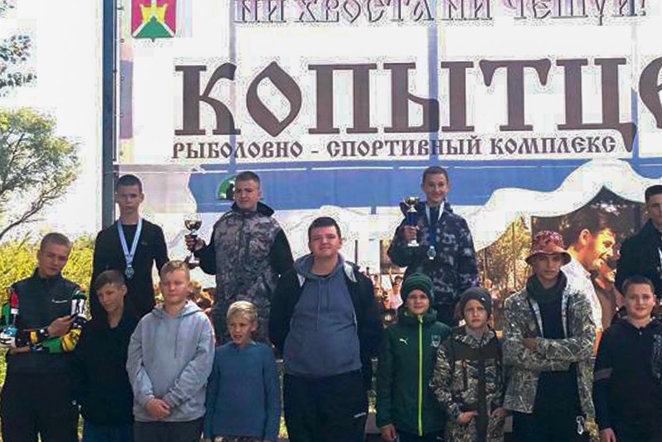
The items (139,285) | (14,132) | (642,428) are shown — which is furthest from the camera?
(14,132)

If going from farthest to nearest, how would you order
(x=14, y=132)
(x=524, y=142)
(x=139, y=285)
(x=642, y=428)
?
(x=14, y=132)
(x=524, y=142)
(x=139, y=285)
(x=642, y=428)

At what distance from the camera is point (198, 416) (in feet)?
15.1

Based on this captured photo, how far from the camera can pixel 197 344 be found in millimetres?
4674

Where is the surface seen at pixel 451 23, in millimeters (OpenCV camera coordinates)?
(887, -1446, 6499)

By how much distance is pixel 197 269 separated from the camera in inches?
251

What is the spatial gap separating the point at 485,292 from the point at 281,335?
1.16 m

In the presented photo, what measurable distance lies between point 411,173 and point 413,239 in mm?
1094

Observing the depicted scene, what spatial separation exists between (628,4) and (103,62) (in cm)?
385

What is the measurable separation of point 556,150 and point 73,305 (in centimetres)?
356

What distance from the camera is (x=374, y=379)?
6166 millimetres

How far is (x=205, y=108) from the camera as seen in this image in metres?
6.46

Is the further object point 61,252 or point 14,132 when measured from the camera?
point 14,132

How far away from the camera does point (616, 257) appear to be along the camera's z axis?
249 inches

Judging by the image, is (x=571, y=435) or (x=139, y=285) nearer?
(x=571, y=435)

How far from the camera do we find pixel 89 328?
4893mm

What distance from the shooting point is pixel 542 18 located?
649 cm

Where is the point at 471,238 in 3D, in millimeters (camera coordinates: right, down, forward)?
(892, 112, 5501)

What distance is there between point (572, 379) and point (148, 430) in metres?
2.28

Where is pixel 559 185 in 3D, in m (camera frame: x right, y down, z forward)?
(1.66, -0.25, 6.32)

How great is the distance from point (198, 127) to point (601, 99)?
2.95 m

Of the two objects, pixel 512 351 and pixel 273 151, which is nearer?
pixel 512 351

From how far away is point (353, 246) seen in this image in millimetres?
6318
